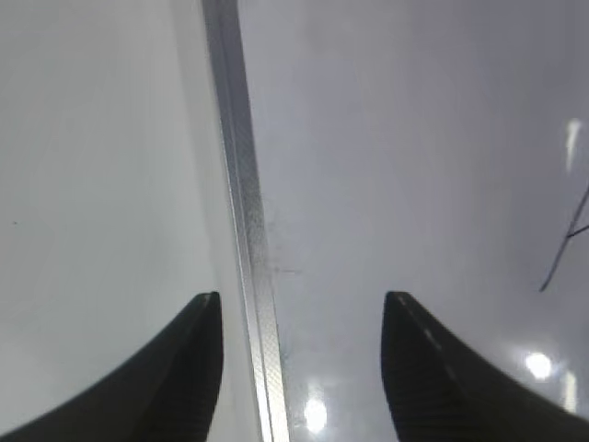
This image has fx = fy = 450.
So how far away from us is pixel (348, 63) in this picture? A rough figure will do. 9 inches
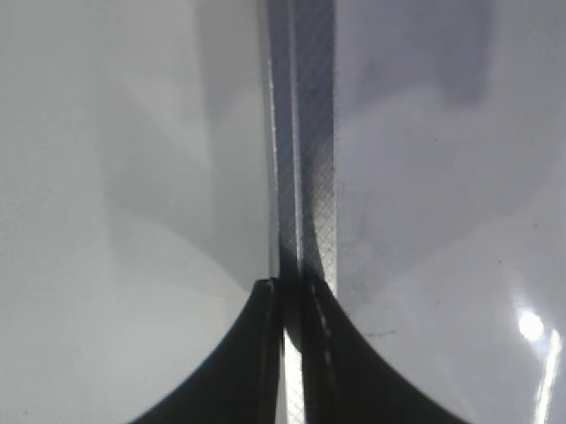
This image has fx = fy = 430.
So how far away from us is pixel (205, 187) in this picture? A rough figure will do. 5 inches
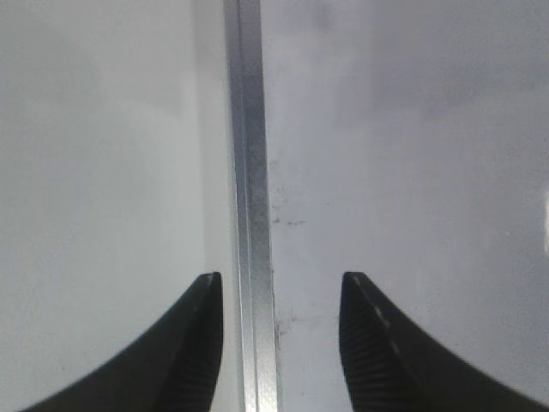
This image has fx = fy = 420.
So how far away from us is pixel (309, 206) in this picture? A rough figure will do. 9 inches
